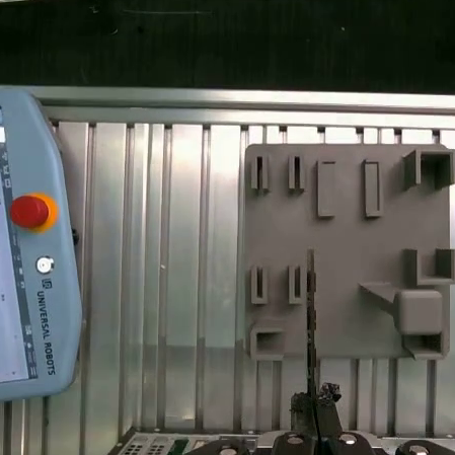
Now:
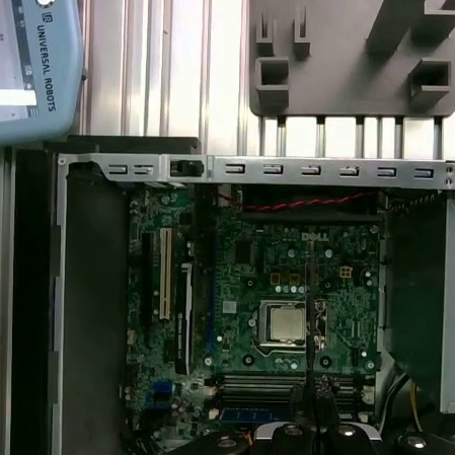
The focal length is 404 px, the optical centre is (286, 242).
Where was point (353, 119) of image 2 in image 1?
[346, 361]
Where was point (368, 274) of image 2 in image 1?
out of view
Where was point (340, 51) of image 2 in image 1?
[335, 297]
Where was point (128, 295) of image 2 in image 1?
out of view
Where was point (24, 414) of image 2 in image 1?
out of view
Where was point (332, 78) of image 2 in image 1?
[327, 324]
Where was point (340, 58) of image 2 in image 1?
[335, 304]
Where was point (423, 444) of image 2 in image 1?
on the gripper
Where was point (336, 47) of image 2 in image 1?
[331, 293]
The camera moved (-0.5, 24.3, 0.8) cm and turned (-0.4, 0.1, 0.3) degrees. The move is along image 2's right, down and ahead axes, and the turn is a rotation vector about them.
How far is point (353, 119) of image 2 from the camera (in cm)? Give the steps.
In image 1: (346, 361)
Lens distortion: small
Without the rotation = (346, 361) rotated by (0.4, -0.1, -0.3) degrees = (346, 358)
Disparity in y = 358 − 119 = 239 px
Pixels from centre = 358 − 242 = 116 px
Depth = (focal length × move down − pixels from centre × move ahead) / disparity = (404 × 24.3 − 116 × 0.8) / 239 = (9817.2 − 92.8) / 239 = 9724.4 / 239 = 40.7 cm
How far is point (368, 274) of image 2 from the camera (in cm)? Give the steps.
In image 1: out of view, so can't triangulate
Estimated depth ≈ 37.9 cm
